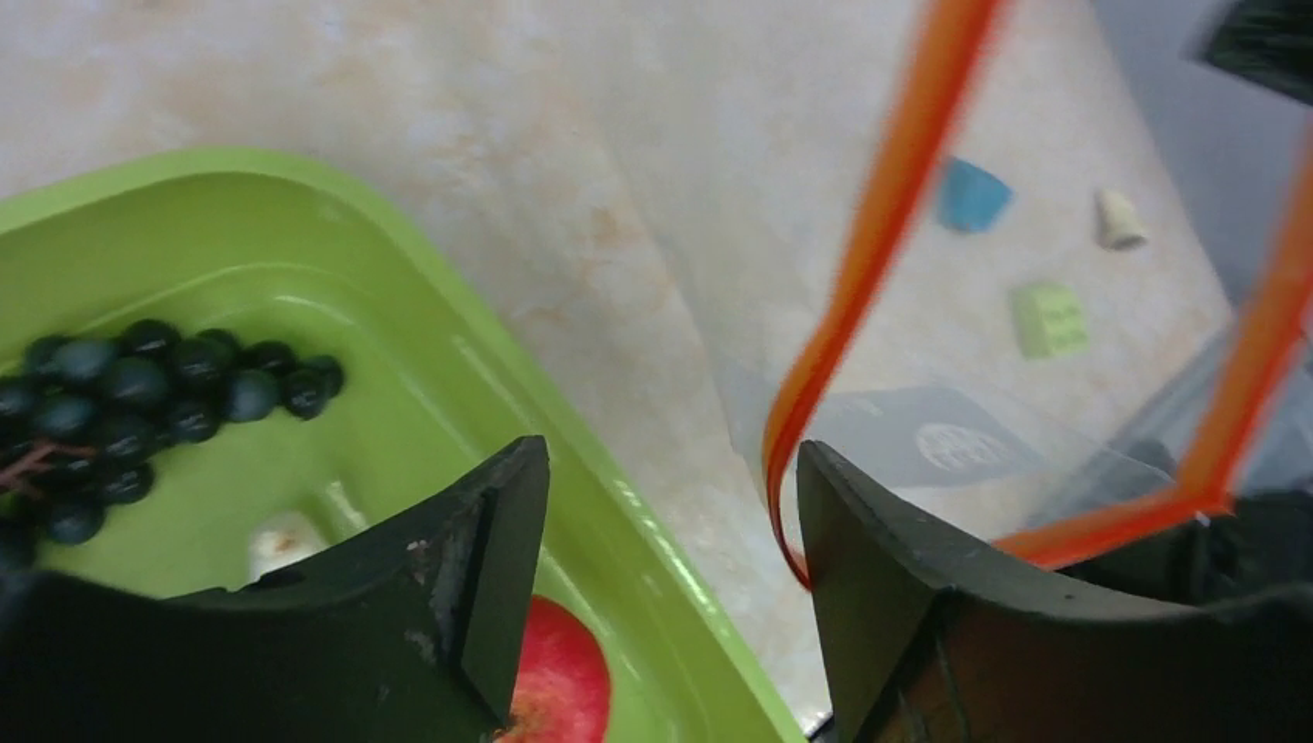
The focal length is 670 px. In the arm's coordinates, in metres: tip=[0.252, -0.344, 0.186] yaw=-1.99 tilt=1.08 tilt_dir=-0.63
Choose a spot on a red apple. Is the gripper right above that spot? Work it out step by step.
Red apple: at (562, 681)
Spot straight below the gripper: (572, 467)
Gap right in the image ≈ 0.002 m
Gap up in the image ≈ -0.075 m
Image right, in the arm's axes = (cos(yaw), sin(yaw)) = (cos(-1.99), sin(-1.99)) = (-0.407, -0.913)
Image up, in the arm's axes = (-sin(yaw), cos(yaw)) = (0.913, -0.407)
Move = gap right × image right + gap up × image up = 0.002 × (-0.407, -0.913) + (-0.075) × (0.913, -0.407) = (-0.069, 0.029) m
Goal = tip + move = (0.252, -0.344) + (-0.069, 0.029) = (0.183, -0.315) m
Length of the move = √((-0.069)² + 0.029²) = 0.075 m
Lined up (within 0.02 m)? 0.075 ≥ 0.02, so no
